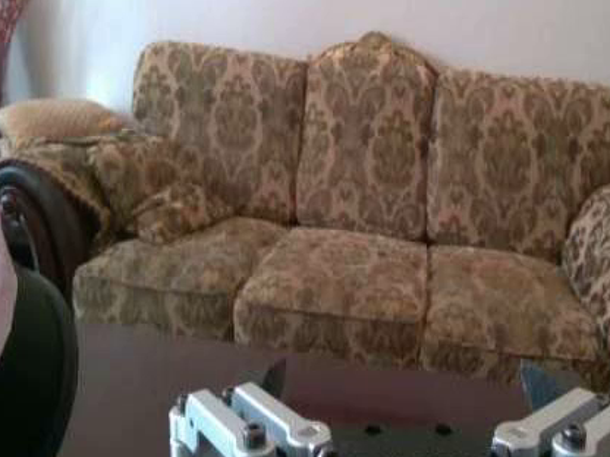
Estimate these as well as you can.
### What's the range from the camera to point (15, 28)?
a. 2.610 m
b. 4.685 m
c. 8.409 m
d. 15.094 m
a

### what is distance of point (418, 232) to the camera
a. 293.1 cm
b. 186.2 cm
b

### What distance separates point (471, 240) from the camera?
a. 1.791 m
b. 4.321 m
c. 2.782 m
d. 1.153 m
a

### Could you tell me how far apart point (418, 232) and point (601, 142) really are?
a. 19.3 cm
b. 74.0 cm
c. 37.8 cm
b

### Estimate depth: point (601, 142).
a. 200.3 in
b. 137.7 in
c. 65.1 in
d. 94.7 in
c

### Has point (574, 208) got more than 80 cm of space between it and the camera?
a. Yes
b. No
a

